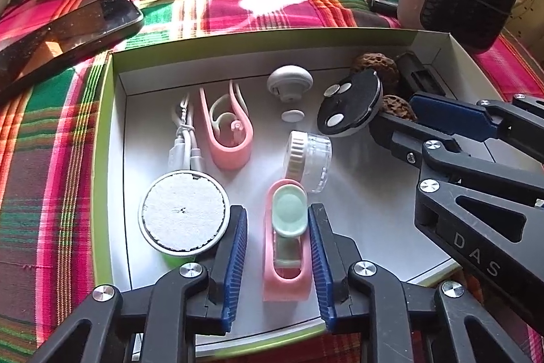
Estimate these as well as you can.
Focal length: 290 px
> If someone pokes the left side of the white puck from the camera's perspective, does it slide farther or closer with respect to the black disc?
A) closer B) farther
A)
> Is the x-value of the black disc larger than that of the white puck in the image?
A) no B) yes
B)
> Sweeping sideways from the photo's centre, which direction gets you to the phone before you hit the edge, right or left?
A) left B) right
A)
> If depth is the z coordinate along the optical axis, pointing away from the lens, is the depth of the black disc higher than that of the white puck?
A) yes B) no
A)
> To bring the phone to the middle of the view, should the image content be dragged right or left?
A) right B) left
A)
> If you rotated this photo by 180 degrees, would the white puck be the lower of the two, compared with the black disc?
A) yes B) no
B)
